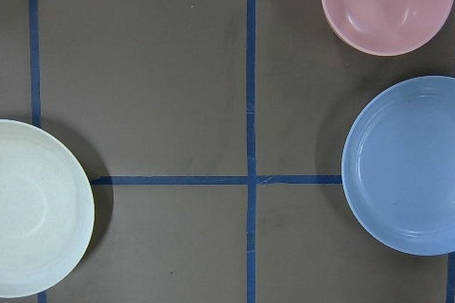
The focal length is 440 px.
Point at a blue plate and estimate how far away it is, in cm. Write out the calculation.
Pixel: (431, 161)
Opposite edges: (430, 77), (430, 254)
Span in pixels = 254 - 77 = 177 px
Real span ≈ 20.1 cm
Depth = focal length · real span / span in pixels = 440 · 20.1 / 177 = 50.0 cm
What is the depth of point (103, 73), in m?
0.501
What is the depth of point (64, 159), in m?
0.486
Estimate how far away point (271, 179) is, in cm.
51.2
